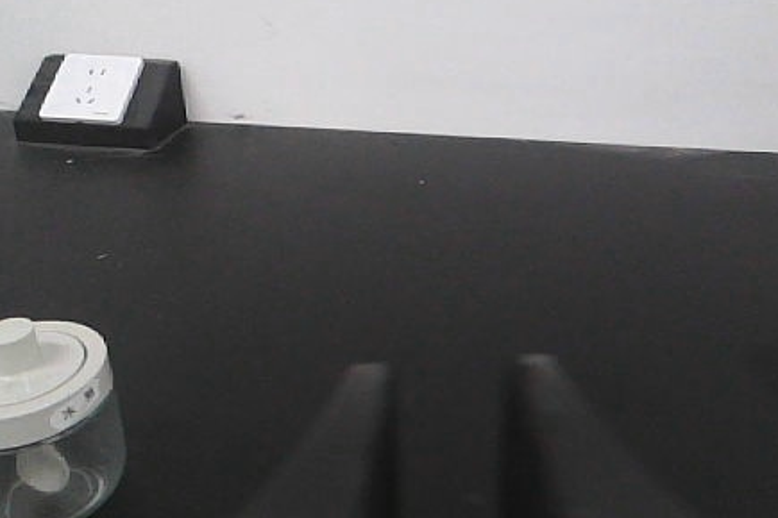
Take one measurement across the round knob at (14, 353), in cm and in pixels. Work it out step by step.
Actual size: about 2.6 cm
Edge pixels: (4, 321), (21, 371)
Apparent size = sqrt((21 - 4)^2 + (371 - 321)^2) = 53 px
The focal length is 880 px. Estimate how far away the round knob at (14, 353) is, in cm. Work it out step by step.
Distance = focal length * actual size / apparent size = 880 * 2.6 / 53 = 43.2 cm
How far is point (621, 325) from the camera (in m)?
0.61
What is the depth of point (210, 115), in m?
0.97
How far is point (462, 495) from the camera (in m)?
0.46
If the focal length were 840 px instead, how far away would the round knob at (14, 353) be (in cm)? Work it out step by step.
Distance = focal length * actual size / apparent size = 840 * 2.6 / 53 = 41.2 cm
